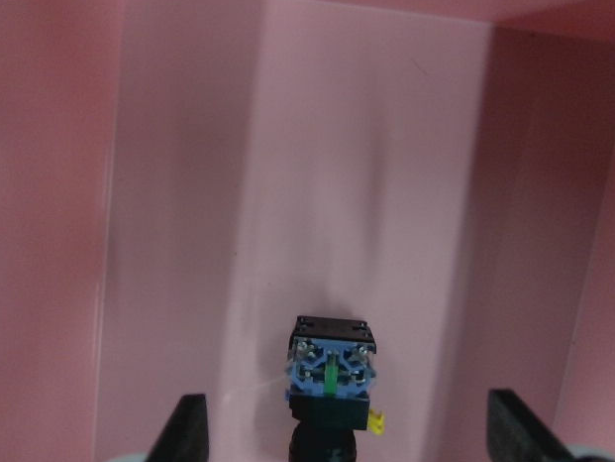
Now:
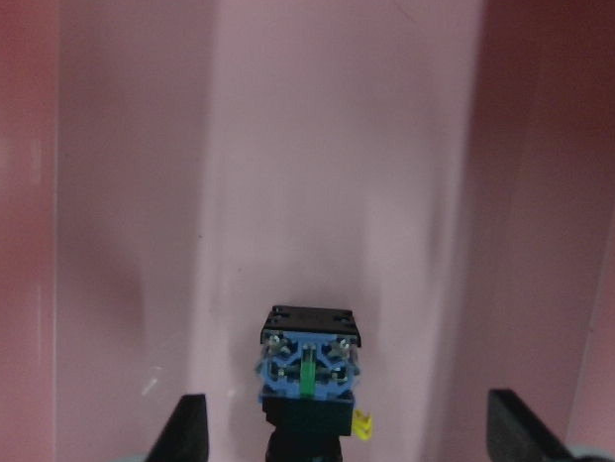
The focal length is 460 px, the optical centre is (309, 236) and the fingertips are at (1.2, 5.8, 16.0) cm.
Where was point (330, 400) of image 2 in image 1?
[349, 398]
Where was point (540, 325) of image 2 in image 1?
[529, 337]
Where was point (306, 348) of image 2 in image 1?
[330, 353]
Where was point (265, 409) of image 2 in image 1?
[291, 406]
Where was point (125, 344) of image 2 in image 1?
[164, 348]
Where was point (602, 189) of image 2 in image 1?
[585, 214]
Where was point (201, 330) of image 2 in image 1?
[233, 337]
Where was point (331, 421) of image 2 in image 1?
[350, 417]
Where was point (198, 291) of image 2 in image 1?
[232, 303]
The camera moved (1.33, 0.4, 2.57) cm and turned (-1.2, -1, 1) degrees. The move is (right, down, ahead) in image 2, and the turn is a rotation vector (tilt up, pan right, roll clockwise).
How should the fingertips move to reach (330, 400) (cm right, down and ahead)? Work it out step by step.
Same point in image 1: (349, 398)
Lens distortion: small
With the camera's turn undone = (349, 398) rotated by (1.2, 1, -1) degrees = (360, 387)
Parallax in x = 360 - 330 = 30 px
Pixels from centre = 360 - 309 = 51 px
Depth = (focal length * move right - pixels from centre * move ahead) / parallax = (460 * 1.33 - 51 * 2.57) / 30 = (611.8 - 131.07) / 30 = 480.73 / 30 = 16.0 cm
Right of the camera = (x - centre x) * depth / focal length = (330 - 309) * 16.0 / 460 = 0.7 cm
Down from the camera = (y - centre y) * depth / focal length = (400 - 236) * 16.0 / 460 = 5.7 cm
From the fingertips = (right, down, depth) - fingertips = (0.7, 5.7, 16.0) - (1.2, 5.8, 16.0) = (-0.5, -0.1, 0.0) cm
Between the fingers? yes
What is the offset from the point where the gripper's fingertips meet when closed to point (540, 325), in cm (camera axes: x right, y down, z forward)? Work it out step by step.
Same point in image 1: (529, 337)
Lens distortion: small
With the camera's turn undone = (529, 337) rotated by (1.2, 1, -1) degrees = (540, 324)
Parallax in y = 324 - 325 = -1 px, too small to triangulate
Depth by eye ~ 18.4 cm
Right of the camera = (x - centre x) * depth / focal length = (540 - 309) * 18.4 / 460 = 9.2 cm
Down from the camera = (y - centre y) * depth / focal length = (325 - 236) * 18.4 / 460 = 3.6 cm
From the fingertips = (right, down, depth) - fingertips = (9.2, 3.6, 18.4) - (1.2, 5.8, 16.0) = (8.0, -2.2, 2.4) cm
Between the fingers? no
